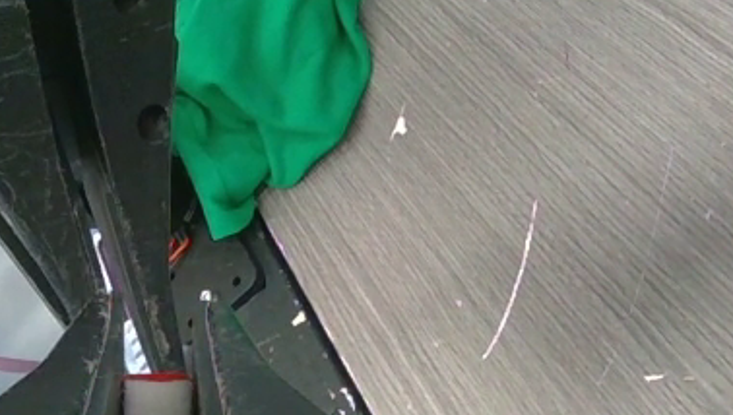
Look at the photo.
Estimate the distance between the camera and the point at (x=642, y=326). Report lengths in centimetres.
approx. 38.2 centimeters
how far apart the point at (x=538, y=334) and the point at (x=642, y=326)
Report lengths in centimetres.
approx. 4.4 centimeters
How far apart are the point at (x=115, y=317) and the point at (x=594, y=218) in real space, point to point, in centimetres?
approx. 31.9 centimeters
